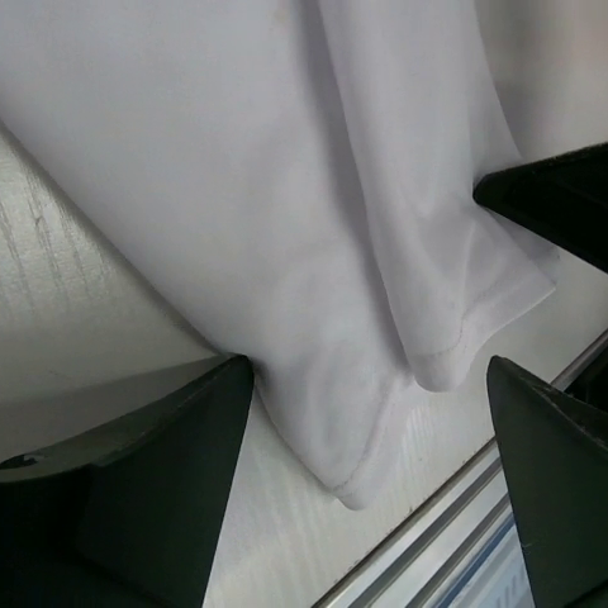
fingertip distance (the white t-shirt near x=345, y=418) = 38 millimeters
